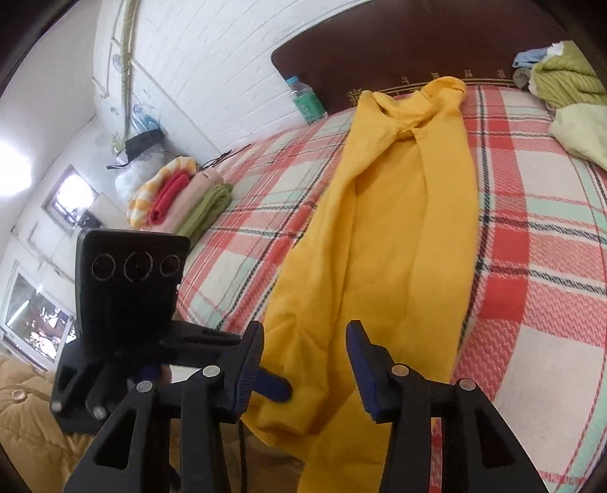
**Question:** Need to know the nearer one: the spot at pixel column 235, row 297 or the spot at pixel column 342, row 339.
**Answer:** The spot at pixel column 342, row 339, by the look of it.

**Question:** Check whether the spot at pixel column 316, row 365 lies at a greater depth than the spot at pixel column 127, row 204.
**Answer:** nope

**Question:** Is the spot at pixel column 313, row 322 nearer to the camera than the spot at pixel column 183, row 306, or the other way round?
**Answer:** That's the spot at pixel column 313, row 322.

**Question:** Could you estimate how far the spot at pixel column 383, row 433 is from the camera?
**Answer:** 4 inches, roughly.

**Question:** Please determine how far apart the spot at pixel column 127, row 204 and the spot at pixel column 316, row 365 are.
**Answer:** approx 62 inches

